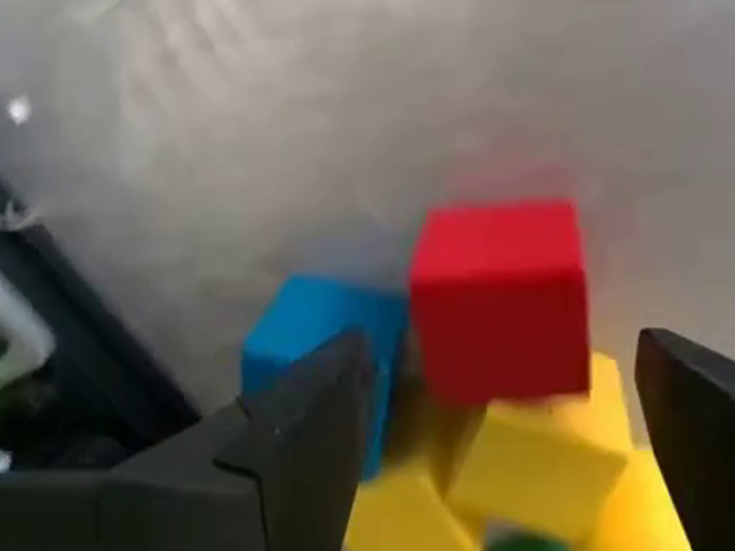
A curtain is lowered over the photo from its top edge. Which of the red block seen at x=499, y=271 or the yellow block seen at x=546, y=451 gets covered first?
the red block
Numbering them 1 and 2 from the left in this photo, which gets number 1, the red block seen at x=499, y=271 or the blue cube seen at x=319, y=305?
the blue cube
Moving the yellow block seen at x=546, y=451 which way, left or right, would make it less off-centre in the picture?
left
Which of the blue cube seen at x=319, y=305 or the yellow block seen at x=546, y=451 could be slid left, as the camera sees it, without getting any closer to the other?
the blue cube
